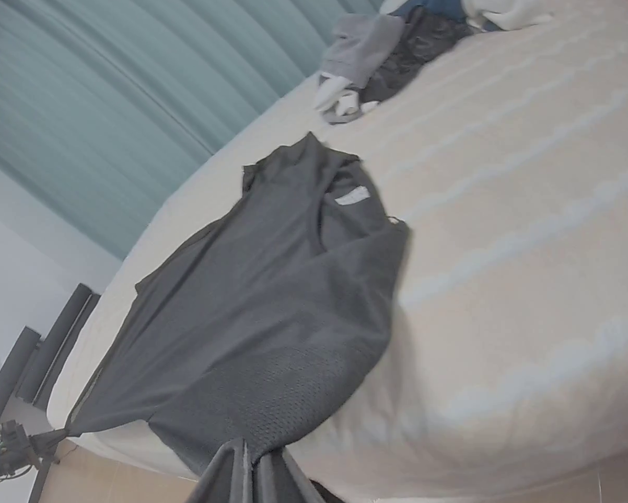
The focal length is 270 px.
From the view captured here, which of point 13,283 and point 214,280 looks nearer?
point 214,280

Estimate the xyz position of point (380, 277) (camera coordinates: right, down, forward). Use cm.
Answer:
(4.6, 1.7, 18.7)

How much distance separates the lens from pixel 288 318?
203mm

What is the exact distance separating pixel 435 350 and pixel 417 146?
0.762 ft

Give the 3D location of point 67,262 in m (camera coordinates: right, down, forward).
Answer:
(-2.273, 0.014, 1.872)

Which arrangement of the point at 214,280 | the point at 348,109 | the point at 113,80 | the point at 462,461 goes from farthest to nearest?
the point at 113,80 → the point at 348,109 → the point at 214,280 → the point at 462,461

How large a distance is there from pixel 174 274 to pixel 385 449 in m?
0.43

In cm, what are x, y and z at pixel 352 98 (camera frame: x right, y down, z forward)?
(7.2, -25.4, 44.0)

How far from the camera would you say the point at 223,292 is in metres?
0.32

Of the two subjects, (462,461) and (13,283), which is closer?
(462,461)

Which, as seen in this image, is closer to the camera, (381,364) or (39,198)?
(381,364)

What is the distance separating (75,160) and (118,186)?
1.425ft

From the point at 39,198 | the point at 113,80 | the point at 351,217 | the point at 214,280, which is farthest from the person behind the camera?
the point at 39,198

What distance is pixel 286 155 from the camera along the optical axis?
0.48 m

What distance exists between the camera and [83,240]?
207.2 centimetres

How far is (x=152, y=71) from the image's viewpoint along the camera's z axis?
4.366 feet

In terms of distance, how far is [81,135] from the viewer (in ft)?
4.91

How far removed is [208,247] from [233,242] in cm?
7.3

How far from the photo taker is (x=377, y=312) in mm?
165

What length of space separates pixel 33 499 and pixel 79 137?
302.6cm

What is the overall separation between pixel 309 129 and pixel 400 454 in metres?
0.58

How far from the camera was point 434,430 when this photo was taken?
5.03 inches

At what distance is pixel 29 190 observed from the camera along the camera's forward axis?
1.65 m
